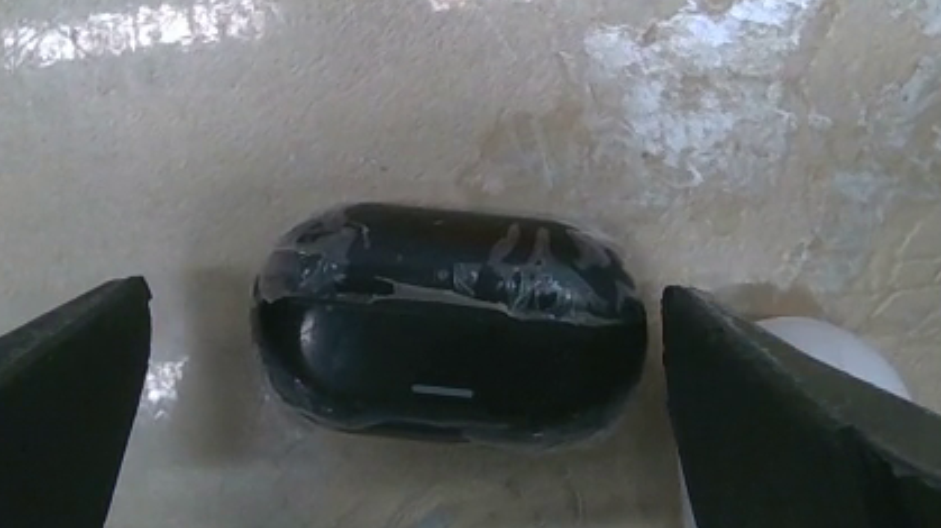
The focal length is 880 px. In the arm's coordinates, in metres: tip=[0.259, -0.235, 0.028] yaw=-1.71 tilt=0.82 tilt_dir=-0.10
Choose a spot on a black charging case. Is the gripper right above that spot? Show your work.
Black charging case: pixel (452, 349)
Spot straight below the gripper: (401, 306)
Gap right in the image ≈ 0.009 m
Gap up in the image ≈ -0.005 m
Image right, in the arm's axes = (cos(yaw), sin(yaw)) = (cos(-1.71), sin(-1.71)) = (-0.139, -0.990)
Image up, in the arm's axes = (-sin(yaw), cos(yaw)) = (0.990, -0.139)
Move = gap right * image right + gap up * image up = 0.009 * (-0.139, -0.990) + (-0.005) * (0.990, -0.139) = (-0.006, -0.008) m
New position = tip + move = (0.259, -0.235) + (-0.006, -0.008) = (0.253, -0.243) m
Length of the move = sqrt((-0.006)^2 + (-0.008)^2) = 0.010 m
Lined up (within 0.02 m)? 0.010 < 0.02, so yes
